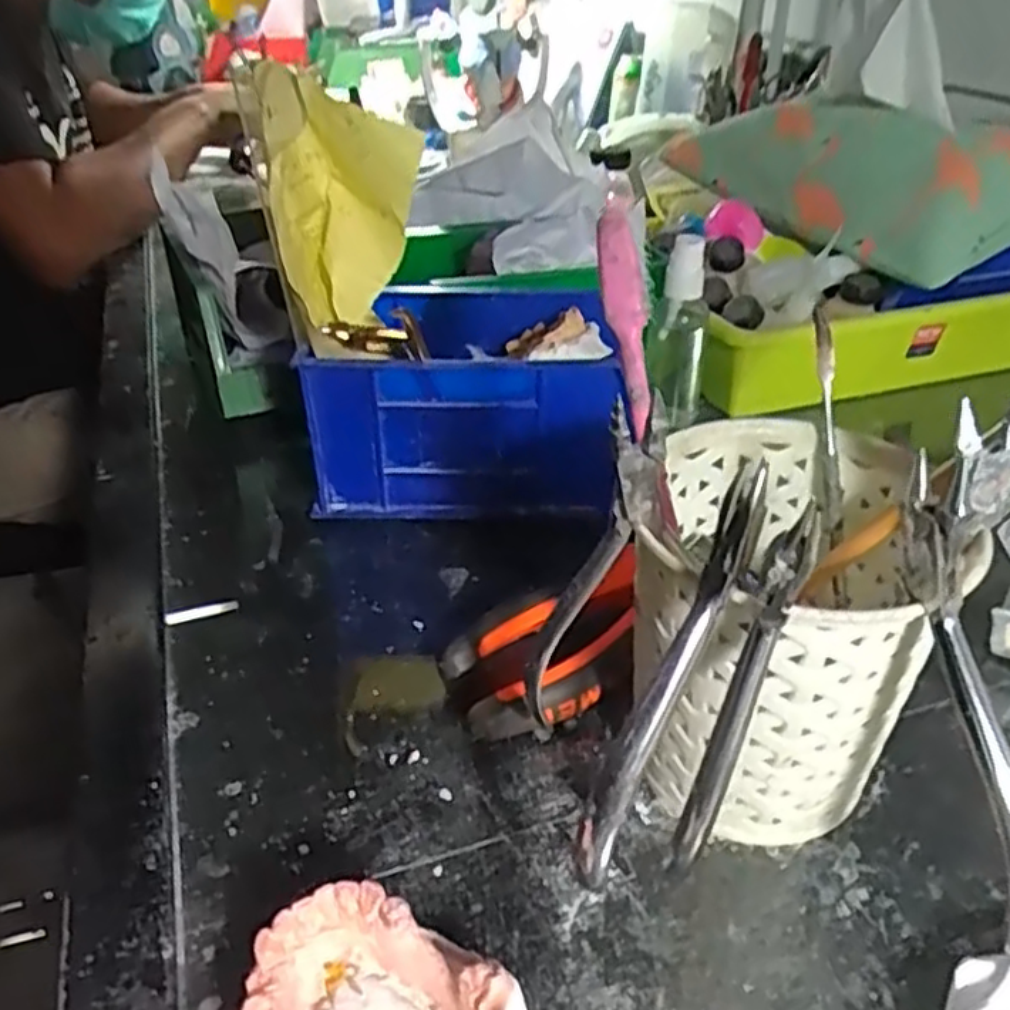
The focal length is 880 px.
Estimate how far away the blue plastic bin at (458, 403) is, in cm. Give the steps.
Endpoints: (301, 389), (624, 389)
Physical span ~ 17.3 cm
Span in the image = 624 - 301 = 323 px
Depth = focal length * physical span / span in the image = 880 * 17.3 / 323 = 47.1 cm
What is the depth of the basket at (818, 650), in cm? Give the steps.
Endpoints: (777, 418), (777, 847)
Physical span ~ 14.3 cm
Span in the image = 847 - 418 = 429 px
Depth = focal length * physical span / span in the image = 880 * 14.3 / 429 = 29.3 cm
